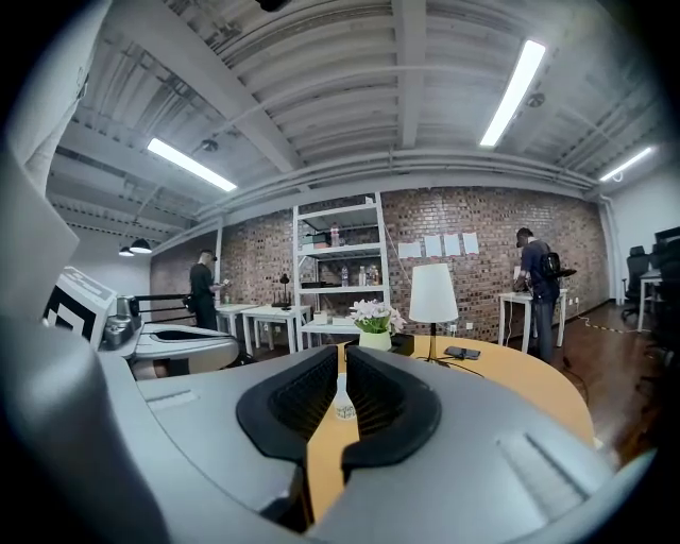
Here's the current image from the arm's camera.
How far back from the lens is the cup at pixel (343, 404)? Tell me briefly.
The cup at pixel (343, 404) appears at a camera distance of 28.8 cm.
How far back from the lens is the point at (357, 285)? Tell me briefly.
The point at (357, 285) appears at a camera distance of 213.0 cm.
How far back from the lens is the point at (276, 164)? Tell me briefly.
The point at (276, 164) appears at a camera distance of 176.2 cm.
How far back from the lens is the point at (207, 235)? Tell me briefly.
The point at (207, 235) appears at a camera distance of 299.5 cm.
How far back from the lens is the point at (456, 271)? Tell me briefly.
The point at (456, 271) appears at a camera distance of 183.7 cm.
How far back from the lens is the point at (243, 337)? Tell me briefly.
The point at (243, 337) appears at a camera distance of 251.7 cm.
